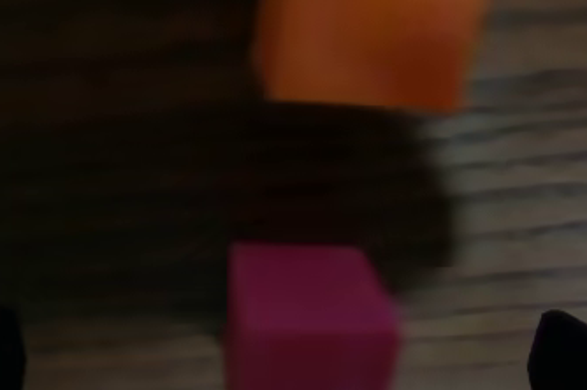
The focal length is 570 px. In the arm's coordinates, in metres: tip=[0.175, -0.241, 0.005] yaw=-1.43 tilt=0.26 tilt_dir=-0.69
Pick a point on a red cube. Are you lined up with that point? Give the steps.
Red cube: pixel (311, 311)
Spot straight below the gripper: (271, 345)
Offset right in the image ≈ 0.006 m
Offset up in the image ≈ 0.010 m
Image right, in the arm's axes = (cos(yaw), sin(yaw)) = (cos(-1.43), sin(-1.43)) = (0.140, -0.990)
Image up, in the arm's axes = (-sin(yaw), cos(yaw)) = (0.990, 0.140)
Move = offset right * image right + offset up * image up = 0.006 * (0.140, -0.990) + 0.010 * (0.990, 0.140) = (0.011, -0.005) m
Target = tip + move = (0.175, -0.241) + (0.011, -0.005) = (0.186, -0.246) m
Distance to move = sqrt(0.011^2 + (-0.005)^2) = 0.012 m
Lined up (within 0.02 m)? 0.012 < 0.02, so yes
